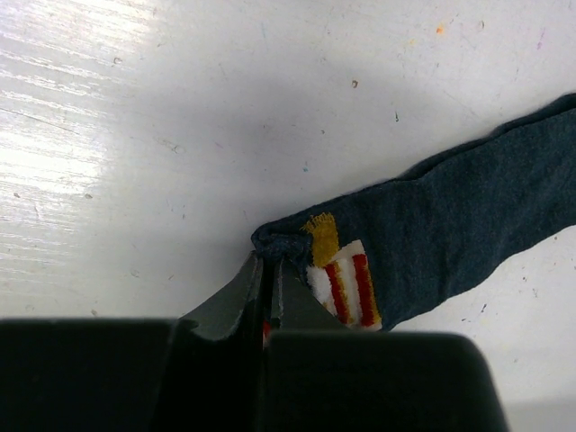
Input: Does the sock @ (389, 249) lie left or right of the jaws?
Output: right
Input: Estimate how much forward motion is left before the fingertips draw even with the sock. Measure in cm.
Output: 1.4
